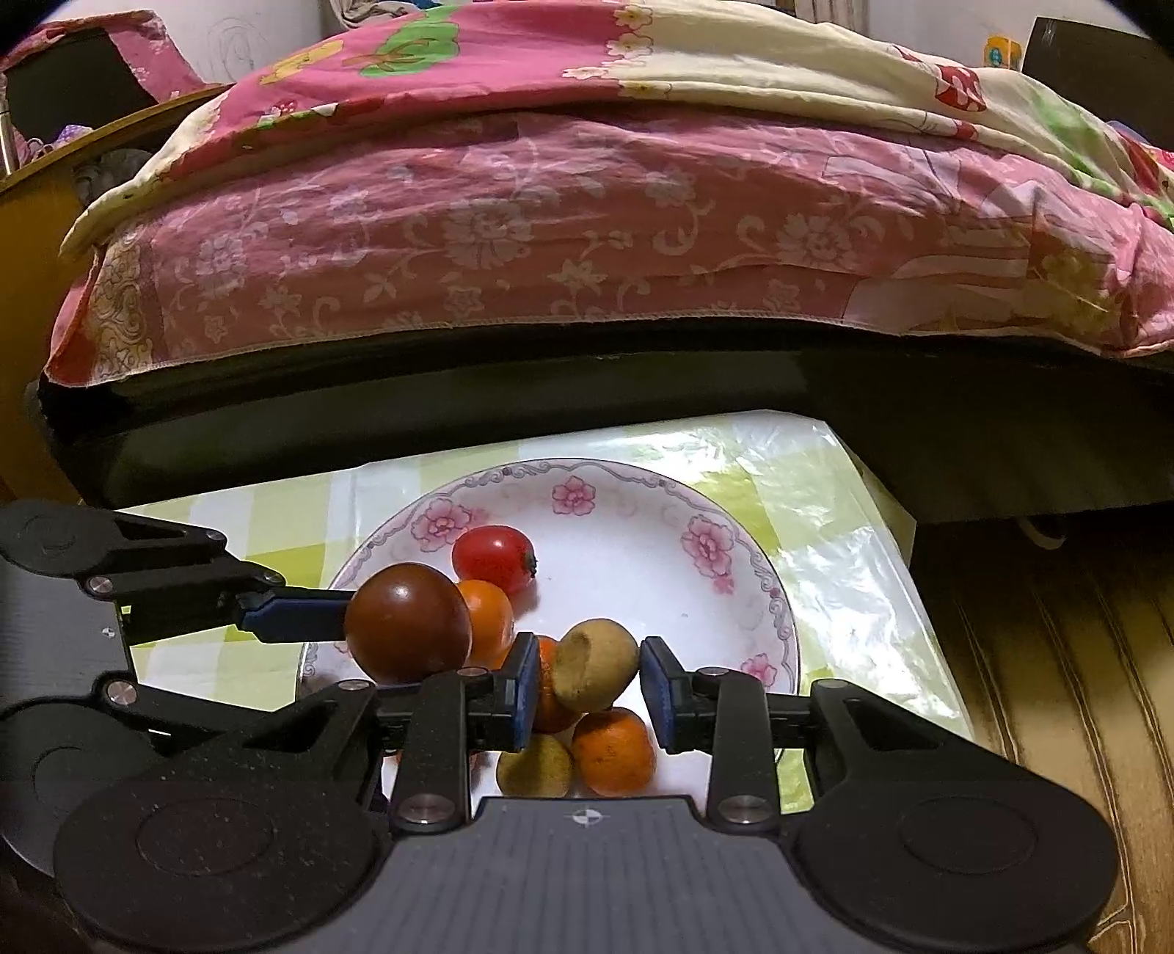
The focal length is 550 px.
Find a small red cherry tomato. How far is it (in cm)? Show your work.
Pixel: (495, 555)
Edge pixels: (455, 544), (535, 568)
Apparent size = √((535 - 455)² + (568 - 544)²) = 84 px
Actual size ≈ 3.5 cm
Depth = focal length · actual size / apparent size = 550 · 3.5 / 84 = 22.9 cm
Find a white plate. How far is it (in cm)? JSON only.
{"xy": [629, 544], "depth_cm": 23.0}
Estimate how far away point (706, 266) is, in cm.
24.3
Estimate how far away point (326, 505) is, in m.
0.280
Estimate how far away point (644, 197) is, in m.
0.223
